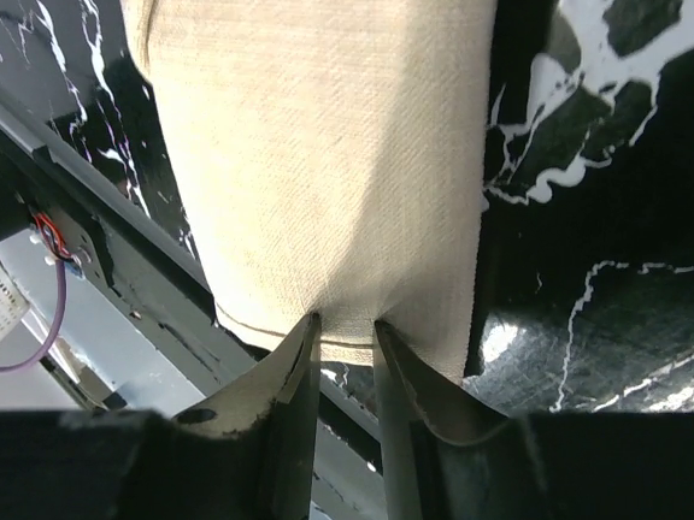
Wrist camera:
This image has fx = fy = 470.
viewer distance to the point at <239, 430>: 7 centimeters.
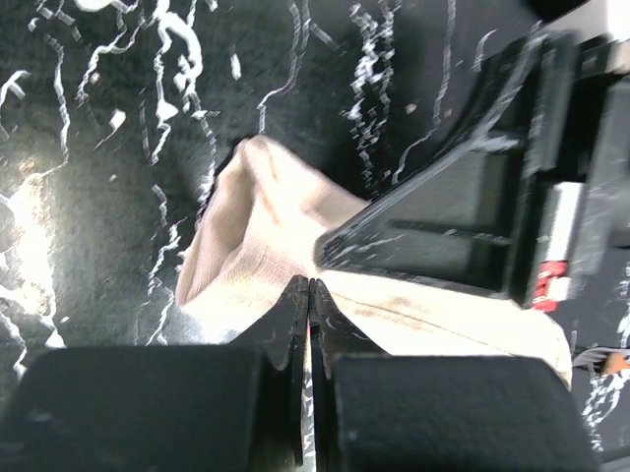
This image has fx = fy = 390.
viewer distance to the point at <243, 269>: 19 centimeters.
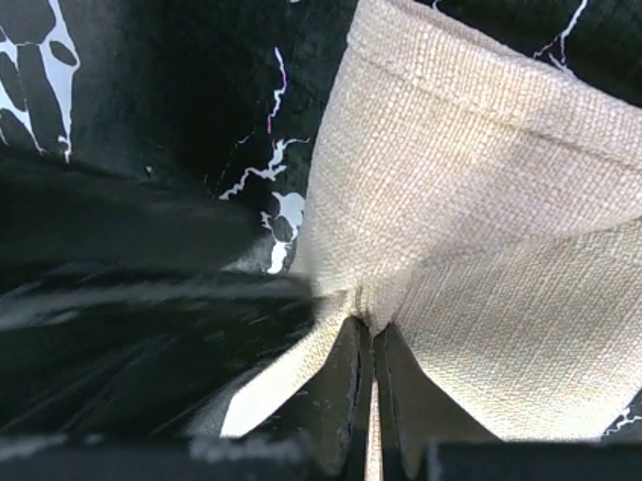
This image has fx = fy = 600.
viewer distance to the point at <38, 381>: 9 centimeters.
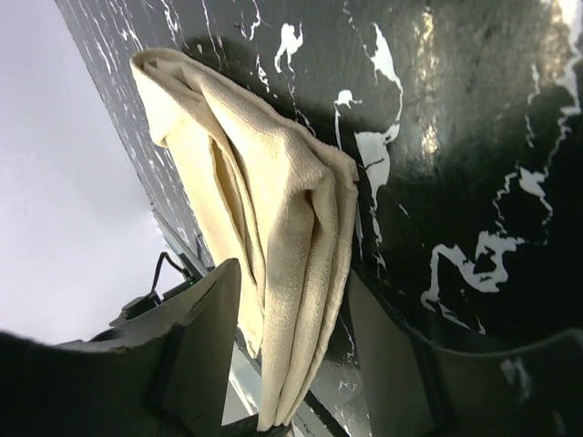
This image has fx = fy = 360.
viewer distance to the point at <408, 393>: 7 centimeters.
